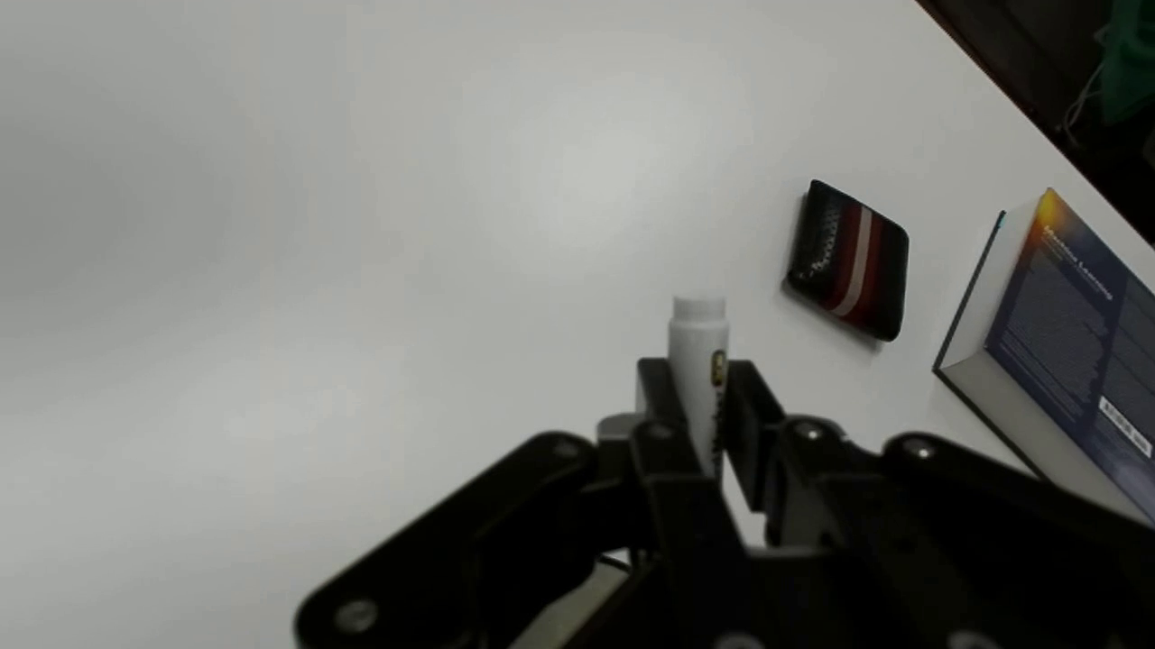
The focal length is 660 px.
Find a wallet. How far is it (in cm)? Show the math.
Pixel: (848, 262)
Edge pixels: (796, 232), (905, 291)
Apparent size = sqrt((905 - 796)^2 + (291 - 232)^2) = 124 px
Actual size ≈ 9.0 cm
Depth = focal length * actual size / apparent size = 660 * 9.0 / 124 = 47.9 cm
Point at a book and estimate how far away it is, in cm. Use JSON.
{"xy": [1065, 333], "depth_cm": 51.3}
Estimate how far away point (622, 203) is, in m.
0.43
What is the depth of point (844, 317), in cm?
46.5
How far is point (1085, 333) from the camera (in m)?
0.53
